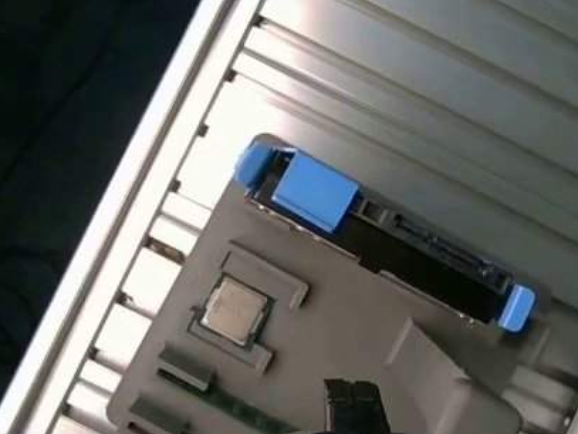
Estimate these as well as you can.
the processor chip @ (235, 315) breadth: 3.5cm
